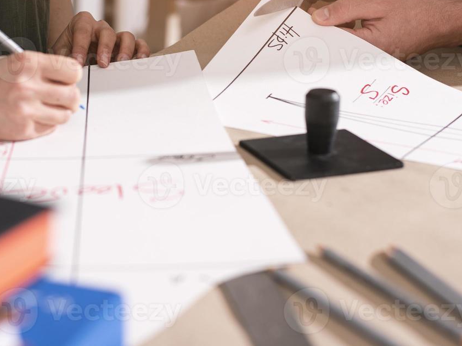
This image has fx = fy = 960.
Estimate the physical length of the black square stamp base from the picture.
12.6 centimeters

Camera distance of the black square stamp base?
73.8 centimeters

